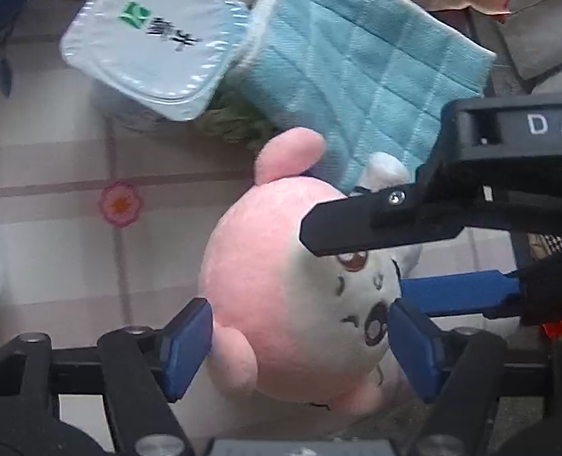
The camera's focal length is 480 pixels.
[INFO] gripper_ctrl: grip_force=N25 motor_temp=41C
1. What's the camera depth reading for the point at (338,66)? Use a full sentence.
Looking through the camera, the point at (338,66) is about 0.249 m away.
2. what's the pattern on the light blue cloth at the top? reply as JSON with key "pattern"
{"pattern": "quilted grid of squares"}
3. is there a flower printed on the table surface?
Yes, there's a pink flower with an orange center on the left side.
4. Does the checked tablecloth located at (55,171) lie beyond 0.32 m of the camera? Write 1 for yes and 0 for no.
0
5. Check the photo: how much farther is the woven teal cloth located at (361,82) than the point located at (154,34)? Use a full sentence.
Relative to the point located at (154,34), the woven teal cloth located at (361,82) is further back by 0.091 m.
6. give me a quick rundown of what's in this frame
A round pink and white plush toy with a face sits between the gripper's blue-padded jaws, with another black gripper or arm reaching in from the right. Behind it are a container with a foil-like lid and a light blue cloth. Everything rests on a pale surface with lines and a small pink flower print.
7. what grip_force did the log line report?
N25
